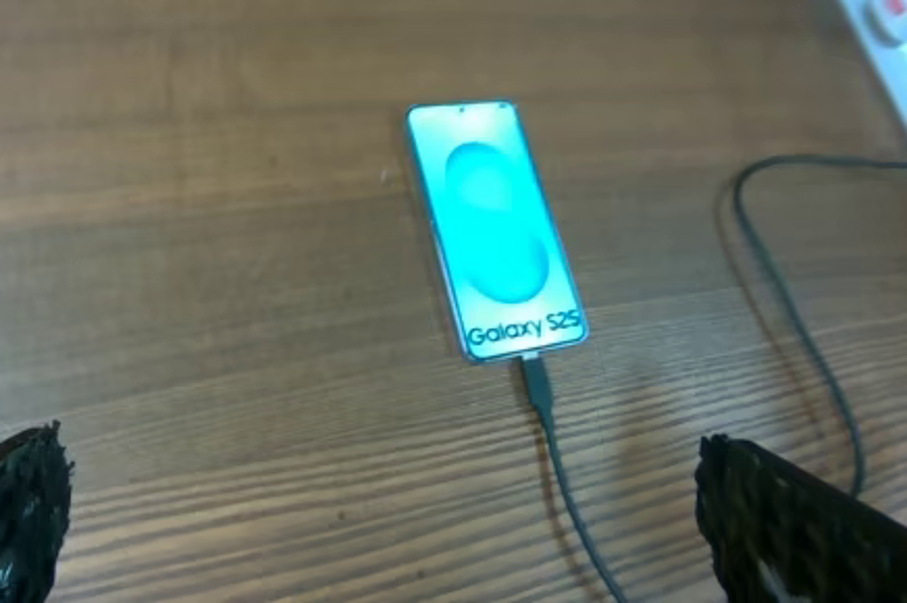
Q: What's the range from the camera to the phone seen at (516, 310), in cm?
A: Approx. 34.8 centimeters.
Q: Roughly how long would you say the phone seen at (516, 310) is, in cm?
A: Approx. 14.6 centimeters.
